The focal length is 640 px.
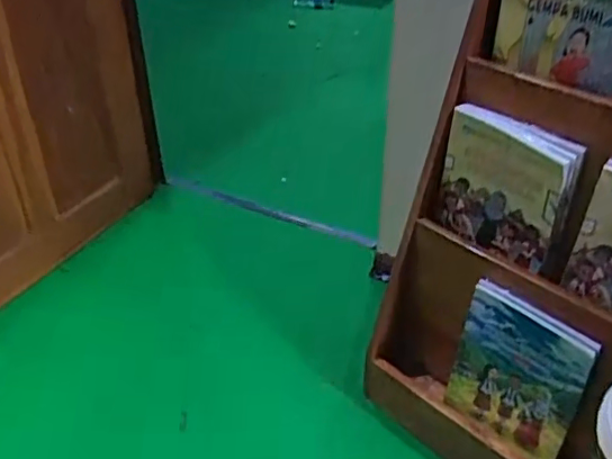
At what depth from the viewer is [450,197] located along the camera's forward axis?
3.559 feet

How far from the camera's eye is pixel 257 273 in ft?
5.128

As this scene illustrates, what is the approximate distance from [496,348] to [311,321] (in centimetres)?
65.5

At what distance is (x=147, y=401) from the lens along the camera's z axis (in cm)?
148.7

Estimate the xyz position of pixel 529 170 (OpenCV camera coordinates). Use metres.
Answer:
(0.331, -0.088, 0.954)

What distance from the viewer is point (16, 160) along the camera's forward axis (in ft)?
4.549

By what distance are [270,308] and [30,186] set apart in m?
0.626

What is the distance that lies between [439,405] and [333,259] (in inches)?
20.55

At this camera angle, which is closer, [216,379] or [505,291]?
[505,291]

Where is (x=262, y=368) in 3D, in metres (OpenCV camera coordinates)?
(-0.106, 0.339, 1.572)

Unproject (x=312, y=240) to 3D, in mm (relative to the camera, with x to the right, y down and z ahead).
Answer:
(15, 26, 1566)

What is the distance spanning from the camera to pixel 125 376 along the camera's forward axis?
148.0cm

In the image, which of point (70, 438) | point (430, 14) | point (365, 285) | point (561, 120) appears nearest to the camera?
point (561, 120)

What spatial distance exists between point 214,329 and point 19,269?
0.495 meters

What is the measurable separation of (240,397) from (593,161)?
3.073 feet

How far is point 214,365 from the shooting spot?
1.514 meters

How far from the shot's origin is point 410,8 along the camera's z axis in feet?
3.934

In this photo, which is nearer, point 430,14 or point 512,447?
point 512,447

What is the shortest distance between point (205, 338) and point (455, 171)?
760 millimetres

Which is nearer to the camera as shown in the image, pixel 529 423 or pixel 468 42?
pixel 468 42

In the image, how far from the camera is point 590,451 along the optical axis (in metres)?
0.985

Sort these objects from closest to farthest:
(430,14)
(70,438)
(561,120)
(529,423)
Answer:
(561,120) → (529,423) → (430,14) → (70,438)

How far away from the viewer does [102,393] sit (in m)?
1.461
